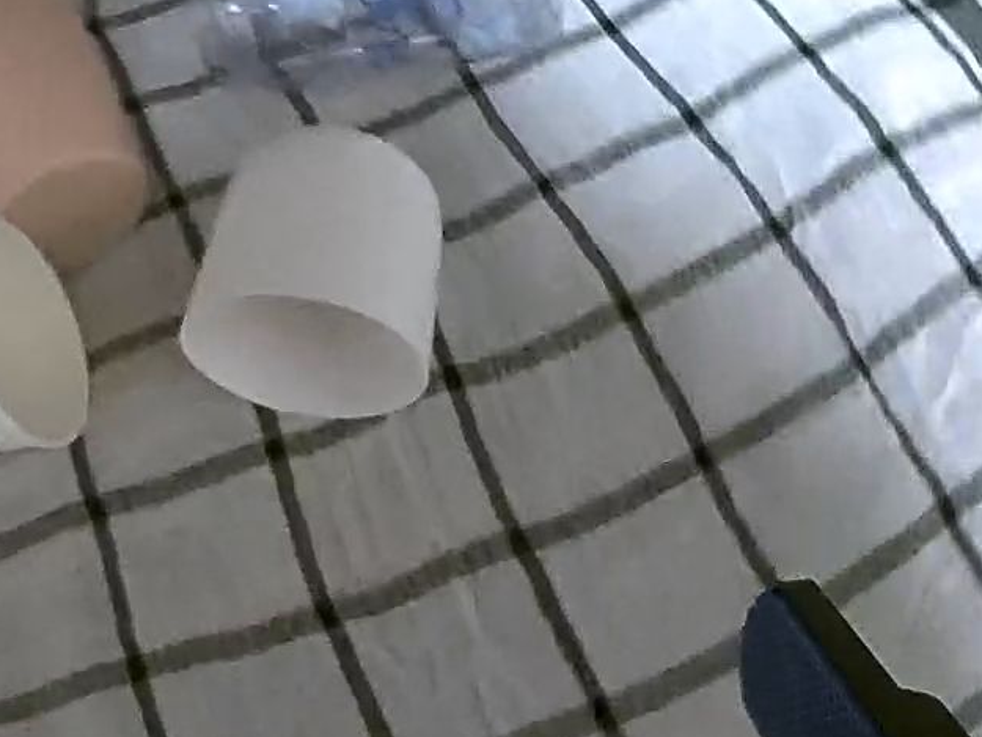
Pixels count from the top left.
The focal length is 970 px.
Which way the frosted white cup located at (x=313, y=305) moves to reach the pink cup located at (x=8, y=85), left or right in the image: left.
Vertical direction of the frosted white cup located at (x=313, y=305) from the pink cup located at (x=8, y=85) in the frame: down
